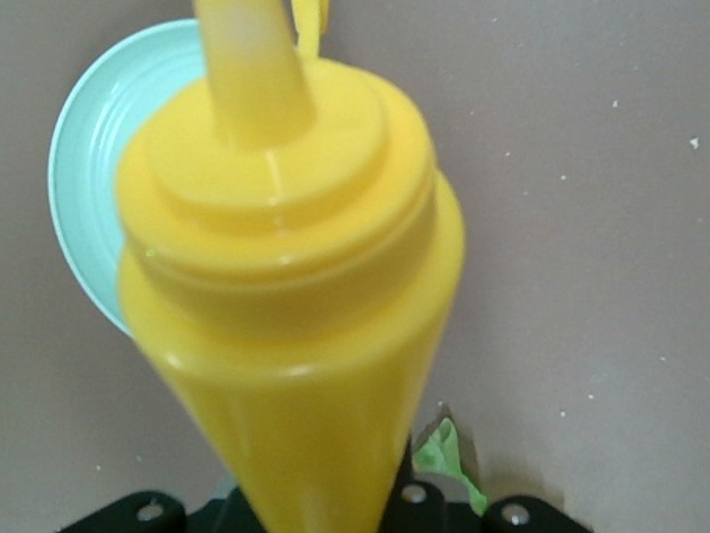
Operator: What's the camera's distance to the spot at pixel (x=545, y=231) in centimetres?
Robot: It's 33.9 cm away.
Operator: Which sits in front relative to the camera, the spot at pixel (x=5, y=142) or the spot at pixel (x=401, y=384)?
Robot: The spot at pixel (x=401, y=384) is closer.
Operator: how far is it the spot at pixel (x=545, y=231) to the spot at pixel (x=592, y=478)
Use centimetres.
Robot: It's about 16.2 cm.
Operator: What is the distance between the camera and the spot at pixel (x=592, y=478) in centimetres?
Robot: Roughly 37.7 cm from the viewpoint.
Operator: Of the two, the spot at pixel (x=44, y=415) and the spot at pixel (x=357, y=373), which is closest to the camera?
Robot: The spot at pixel (x=357, y=373) is in front.
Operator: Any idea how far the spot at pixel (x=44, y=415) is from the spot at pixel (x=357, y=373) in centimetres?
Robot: ~42.5 cm
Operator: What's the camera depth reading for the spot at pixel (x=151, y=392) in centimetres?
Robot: It's roughly 41.6 cm from the lens.
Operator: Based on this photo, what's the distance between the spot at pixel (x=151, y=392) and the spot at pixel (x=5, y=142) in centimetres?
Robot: About 18.2 cm, straight-line.
